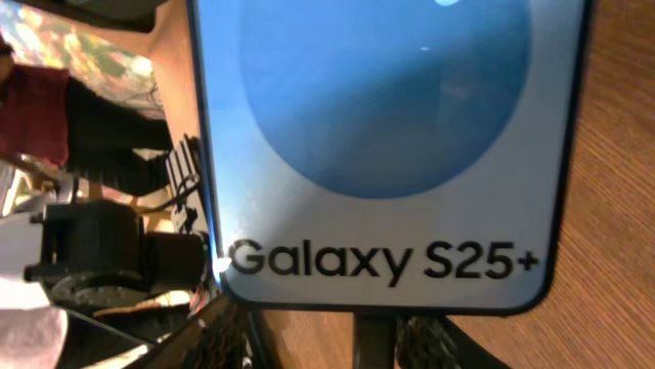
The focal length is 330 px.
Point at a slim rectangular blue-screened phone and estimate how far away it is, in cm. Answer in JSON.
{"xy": [387, 106], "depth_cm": 6.3}
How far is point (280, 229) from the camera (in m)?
0.07
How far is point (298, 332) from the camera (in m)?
0.30
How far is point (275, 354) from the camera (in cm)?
31.5
